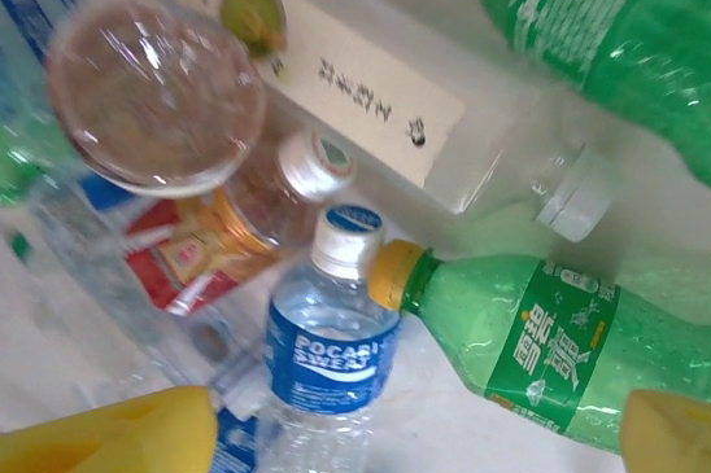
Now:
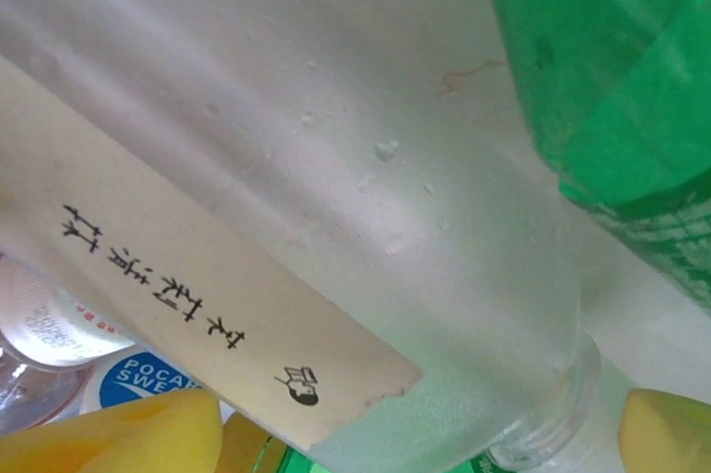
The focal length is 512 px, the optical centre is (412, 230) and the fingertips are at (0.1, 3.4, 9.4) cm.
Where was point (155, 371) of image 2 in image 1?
[366, 215]
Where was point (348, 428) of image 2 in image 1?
[439, 155]
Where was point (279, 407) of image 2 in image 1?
[408, 155]
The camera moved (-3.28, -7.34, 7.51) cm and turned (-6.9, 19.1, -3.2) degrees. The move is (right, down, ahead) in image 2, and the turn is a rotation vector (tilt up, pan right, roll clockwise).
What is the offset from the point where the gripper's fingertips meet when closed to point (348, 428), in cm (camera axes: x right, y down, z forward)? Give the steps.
In image 1: (439, 155)
Lens distortion: small
With the camera's turn undone = (439, 155) rotated by (6.9, -19.1, 3.2) degrees = (269, 83)
Shift in y = 83 - 428 = -345 px
Pixels from centre = 83 - 230 = -147 px
Depth = (focal length × move down - pixels from centre × move ahead) / shift = (512 × (-7.34) - (-147) × 7.51) / (-345) = (-3758.08 - (-1103.97)) / (-345) = -2654.11 / (-345) = 7.7 cm
Right of the camera = (x - centre x) × depth / focal length = (348 - 412) × 7.7 / 512 = -1.0 cm
Down from the camera = (y - centre y) × depth / focal length = (428 - 230) × 7.7 / 512 = 3.0 cm
From the fingertips = (right, down, depth) - fingertips = (-1.0, 3.0, 7.7) - (0.1, 3.4, 9.4) = (-1.1, -0.4, -1.7) cm
If I closed now, would that point be between the fingertips? maybe
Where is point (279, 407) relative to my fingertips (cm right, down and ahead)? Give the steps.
In image 1: (408, 155)
Lens distortion: small
With the camera's turn undone = (408, 155) rotated by (6.9, -19.1, 3.2) degrees = (234, 78)
Shift in y = 78 - 407 = -329 px
Pixels from centre = 78 - 230 = -152 px
Depth = (focal length × move down - pixels from centre × move ahead) / shift = (512 × (-7.34) - (-152) × 7.51) / (-329) = (-3758.08 - (-1141.52)) / (-329) = -2616.56 / (-329) = 8.0 cm
Right of the camera = (x - centre x) × depth / focal length = (279 - 412) × 8.0 / 512 = -2.1 cm
Down from the camera = (y - centre y) × depth / focal length = (407 - 230) × 8.0 / 512 = 2.8 cm
From the fingertips = (right, down, depth) - fingertips = (-2.1, 2.8, 8.0) - (0.1, 3.4, 9.4) = (-2.2, -0.6, -1.4) cm
If I closed now, would that point be between the fingertips? maybe
